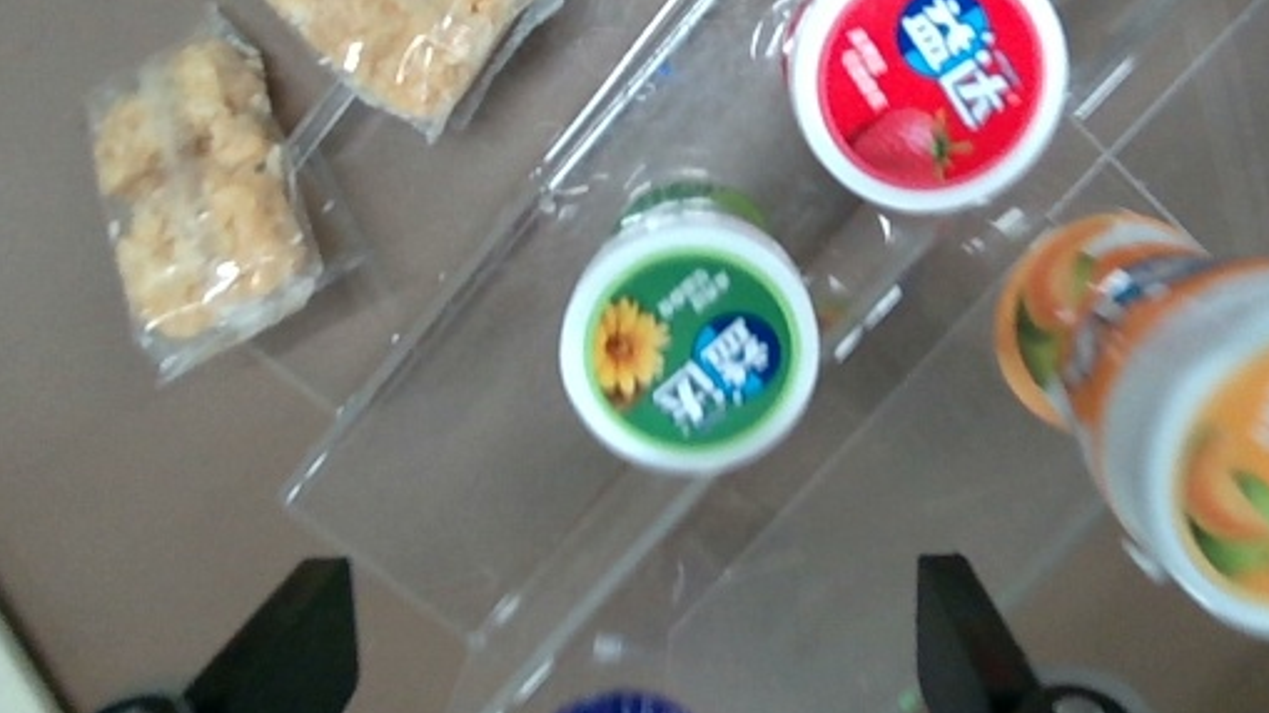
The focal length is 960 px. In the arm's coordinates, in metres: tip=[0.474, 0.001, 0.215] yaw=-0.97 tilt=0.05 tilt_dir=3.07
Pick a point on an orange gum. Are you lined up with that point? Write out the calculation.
Orange gum: at (1255, 435)
Spot straight below the gripper: (667, 443)
Gap right in the picture ≈ 0.092 m
Gap up in the picture ≈ 0.024 m
Picture right, in the arm's axes = (cos(yaw), sin(yaw)) = (cos(-0.97), sin(-0.97)) = (0.565, -0.825)
Picture up, in the arm's axes = (-sin(yaw), cos(yaw)) = (0.825, 0.565)
Move = gap right × picture right + gap up × picture up = 0.092 × (0.565, -0.825) + 0.024 × (0.825, 0.565) = (0.072, -0.062) m
New position = tip + move = (0.474, 0.001) + (0.072, -0.062) = (0.546, -0.061) m
Distance to move = √(0.072² + (-0.062)²) = 0.095 m
Lined up (within 0.02 m)? 0.095 ≥ 0.02, so no
